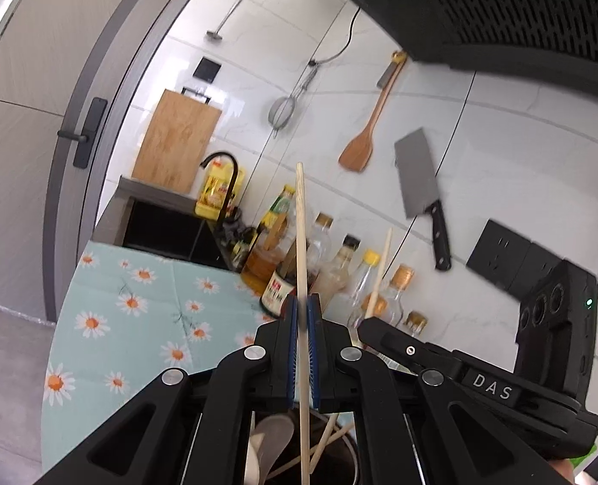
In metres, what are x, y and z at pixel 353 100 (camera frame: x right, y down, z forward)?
(0.158, -0.415, 0.685)

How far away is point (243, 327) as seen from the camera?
50.8 centimetres

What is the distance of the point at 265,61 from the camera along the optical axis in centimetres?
89.2

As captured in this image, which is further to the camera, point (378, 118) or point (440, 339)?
point (378, 118)

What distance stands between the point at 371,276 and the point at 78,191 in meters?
1.103

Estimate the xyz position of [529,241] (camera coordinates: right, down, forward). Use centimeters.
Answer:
(34.4, 0.0, 28.3)

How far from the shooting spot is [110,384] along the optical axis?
23.6 cm

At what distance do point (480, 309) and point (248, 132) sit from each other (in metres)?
1.018

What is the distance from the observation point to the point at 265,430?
17.2cm

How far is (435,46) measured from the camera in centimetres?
39.6

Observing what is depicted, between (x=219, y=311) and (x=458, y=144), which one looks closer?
(x=458, y=144)

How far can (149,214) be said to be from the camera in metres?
0.872

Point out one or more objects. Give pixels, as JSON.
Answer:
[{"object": "dark holder", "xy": [346, 476]}]

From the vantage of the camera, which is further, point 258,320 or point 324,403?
point 258,320

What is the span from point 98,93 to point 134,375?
98.8 cm

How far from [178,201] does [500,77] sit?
1.112m

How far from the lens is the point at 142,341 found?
0.338 meters

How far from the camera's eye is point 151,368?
302 millimetres
